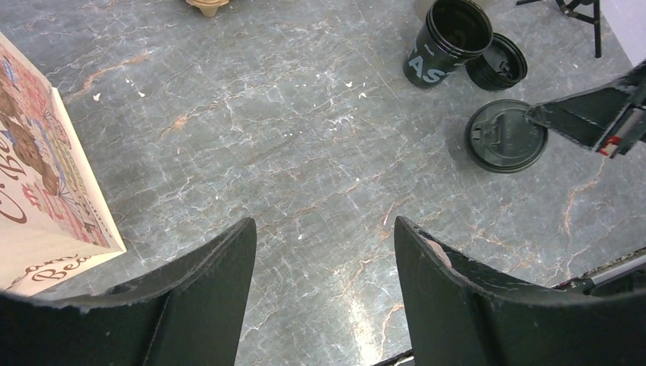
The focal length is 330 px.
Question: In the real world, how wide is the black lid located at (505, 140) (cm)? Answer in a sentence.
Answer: Measured across, the black lid located at (505, 140) comes to 7.2 centimeters.

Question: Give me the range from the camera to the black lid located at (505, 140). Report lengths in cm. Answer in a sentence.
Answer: The black lid located at (505, 140) has a depth from the camera of 38.2 centimeters.

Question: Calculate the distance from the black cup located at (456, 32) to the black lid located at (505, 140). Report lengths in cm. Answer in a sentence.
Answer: The real-world distance between the black cup located at (456, 32) and the black lid located at (505, 140) is approximately 18.0 centimeters.

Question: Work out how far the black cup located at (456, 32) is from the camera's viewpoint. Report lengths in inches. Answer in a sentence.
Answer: From where the picture was taken, the black cup located at (456, 32) is about 18.0 inches away.

